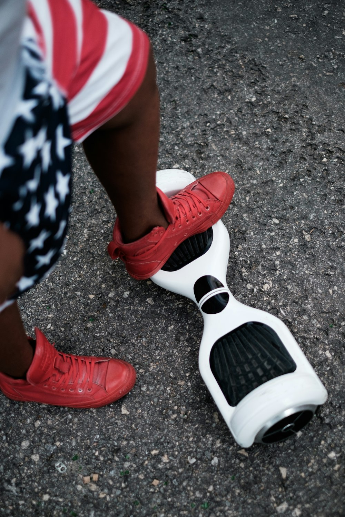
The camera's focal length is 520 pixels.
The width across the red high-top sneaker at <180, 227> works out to 11 cm.
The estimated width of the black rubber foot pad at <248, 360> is 13 cm.
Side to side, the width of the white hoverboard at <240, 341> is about 16 cm.
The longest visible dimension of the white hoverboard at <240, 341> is 53 cm.
